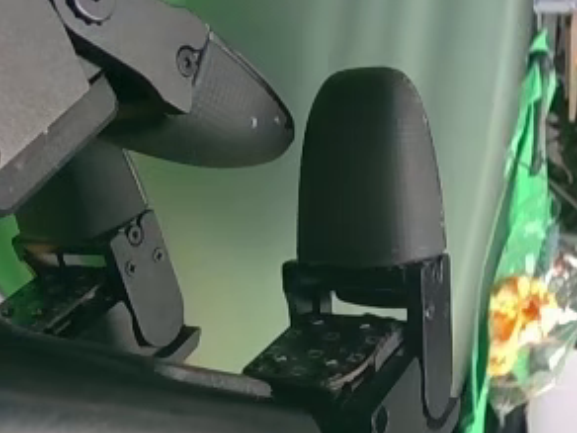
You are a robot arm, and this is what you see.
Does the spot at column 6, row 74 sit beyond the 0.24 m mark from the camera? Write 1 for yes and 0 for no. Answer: 0
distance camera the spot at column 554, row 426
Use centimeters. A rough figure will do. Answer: 187 cm
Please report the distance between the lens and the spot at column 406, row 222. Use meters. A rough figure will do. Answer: 0.15 m
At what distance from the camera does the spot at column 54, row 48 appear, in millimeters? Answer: 110 mm
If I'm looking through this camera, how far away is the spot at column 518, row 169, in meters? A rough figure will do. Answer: 1.15 m
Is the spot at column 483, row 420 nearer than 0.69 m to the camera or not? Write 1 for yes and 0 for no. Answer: 0
